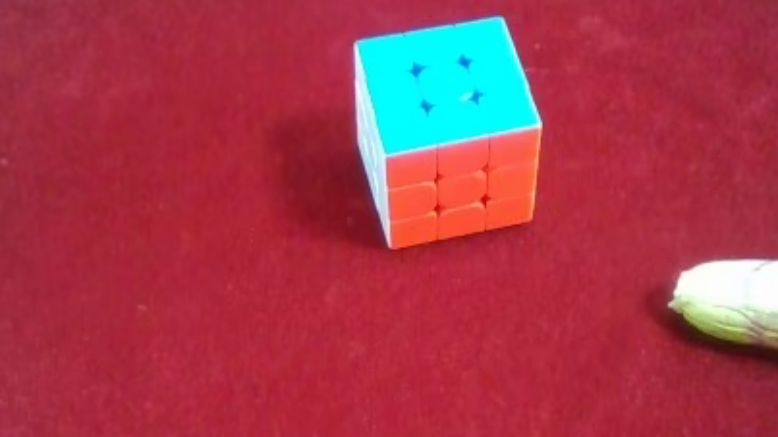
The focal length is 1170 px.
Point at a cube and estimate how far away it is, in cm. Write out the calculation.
Position in the image: (448, 120)
Edges: (428, 28), (469, 232)
Apparent size = √((469 - 428)² + (232 - 28)²) = 208 px
True size ≈ 7.6 cm
Distance = focal length · true size / apparent size = 1170 · 7.6 / 208 = 42.8 cm
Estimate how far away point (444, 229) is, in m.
0.44
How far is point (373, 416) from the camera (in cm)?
40.6
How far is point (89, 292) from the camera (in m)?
0.44
